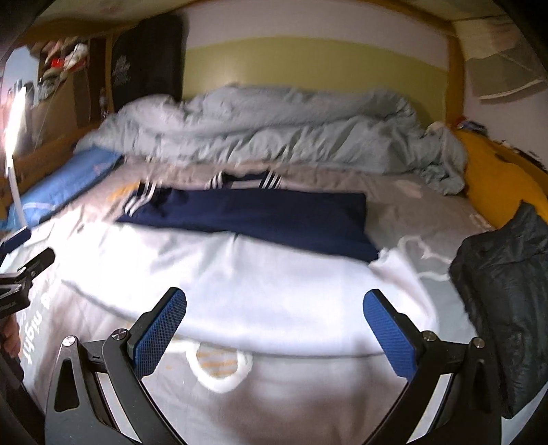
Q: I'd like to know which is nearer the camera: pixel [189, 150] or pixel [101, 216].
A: pixel [101, 216]
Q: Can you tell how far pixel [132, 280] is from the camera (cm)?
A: 24.6 cm
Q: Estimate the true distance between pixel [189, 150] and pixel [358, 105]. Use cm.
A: 63.8 cm
